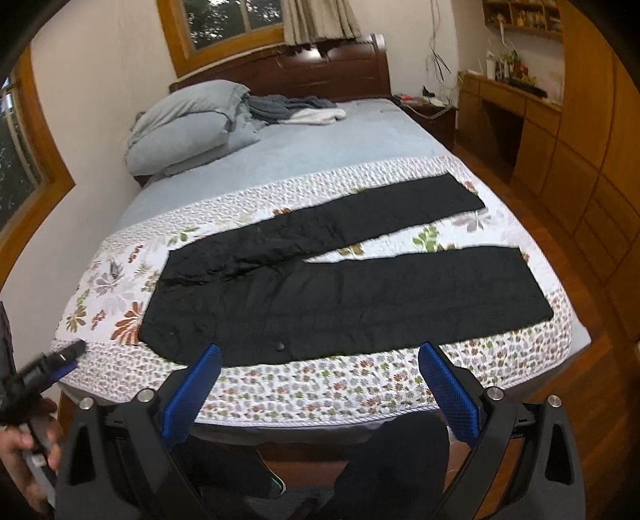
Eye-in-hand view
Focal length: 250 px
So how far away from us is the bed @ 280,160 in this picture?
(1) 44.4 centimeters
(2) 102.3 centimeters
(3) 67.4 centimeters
2
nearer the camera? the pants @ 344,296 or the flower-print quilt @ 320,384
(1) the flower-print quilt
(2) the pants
1
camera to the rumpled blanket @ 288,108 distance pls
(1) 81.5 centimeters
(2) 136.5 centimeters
2
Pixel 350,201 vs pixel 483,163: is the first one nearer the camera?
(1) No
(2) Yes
2
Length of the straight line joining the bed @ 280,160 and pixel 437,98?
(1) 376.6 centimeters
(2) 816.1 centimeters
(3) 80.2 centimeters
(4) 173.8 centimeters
4
